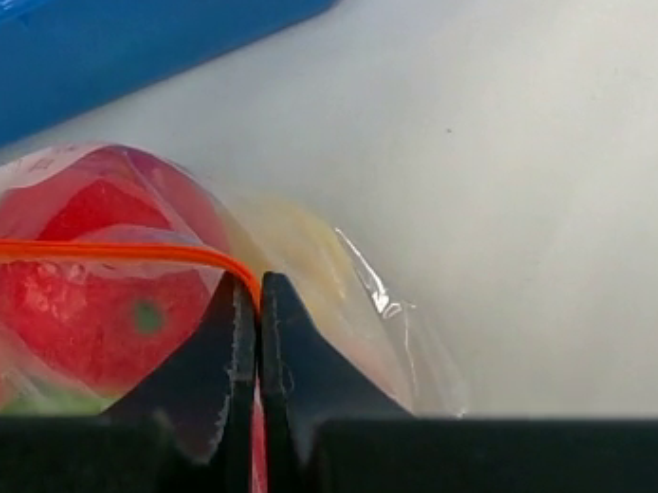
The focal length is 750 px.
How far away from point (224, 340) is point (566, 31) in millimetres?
359

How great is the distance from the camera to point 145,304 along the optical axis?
8.00 inches

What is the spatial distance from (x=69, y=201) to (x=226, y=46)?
0.269m

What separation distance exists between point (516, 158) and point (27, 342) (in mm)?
265

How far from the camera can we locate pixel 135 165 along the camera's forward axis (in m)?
0.227

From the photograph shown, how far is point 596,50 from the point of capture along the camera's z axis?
39.9cm

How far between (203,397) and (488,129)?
0.335m

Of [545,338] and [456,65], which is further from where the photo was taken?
[456,65]

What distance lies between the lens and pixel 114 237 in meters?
0.206

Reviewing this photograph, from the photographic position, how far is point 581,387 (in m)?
0.336

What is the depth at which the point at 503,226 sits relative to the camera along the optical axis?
1.228 ft

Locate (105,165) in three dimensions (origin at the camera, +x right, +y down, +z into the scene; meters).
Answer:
(-0.069, -0.025, 0.224)

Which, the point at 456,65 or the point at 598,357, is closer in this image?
the point at 598,357

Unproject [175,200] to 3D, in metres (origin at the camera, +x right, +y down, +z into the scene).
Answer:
(-0.047, -0.014, 0.225)

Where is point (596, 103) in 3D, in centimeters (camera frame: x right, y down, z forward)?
(13.6, -7.4, 38.7)

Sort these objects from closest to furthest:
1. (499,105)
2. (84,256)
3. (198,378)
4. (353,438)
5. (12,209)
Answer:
(353,438) → (198,378) → (84,256) → (12,209) → (499,105)

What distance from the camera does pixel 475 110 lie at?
0.404m

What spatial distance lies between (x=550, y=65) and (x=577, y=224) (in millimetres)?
95

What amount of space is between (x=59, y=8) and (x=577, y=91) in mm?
274

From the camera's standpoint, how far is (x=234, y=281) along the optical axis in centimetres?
13.9

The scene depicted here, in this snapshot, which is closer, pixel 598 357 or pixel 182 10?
pixel 598 357

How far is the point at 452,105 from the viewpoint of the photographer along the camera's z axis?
409 mm

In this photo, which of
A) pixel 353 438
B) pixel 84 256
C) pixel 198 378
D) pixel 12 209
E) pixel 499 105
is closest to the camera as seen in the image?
pixel 353 438
